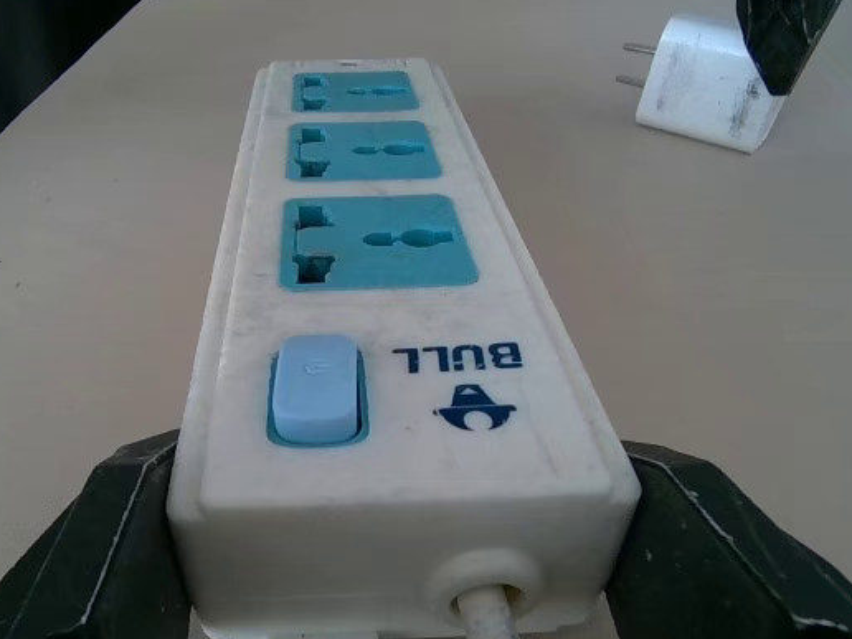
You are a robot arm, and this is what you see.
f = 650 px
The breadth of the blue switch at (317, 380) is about 1 centimeter.
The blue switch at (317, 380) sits 8 centimeters from the camera.
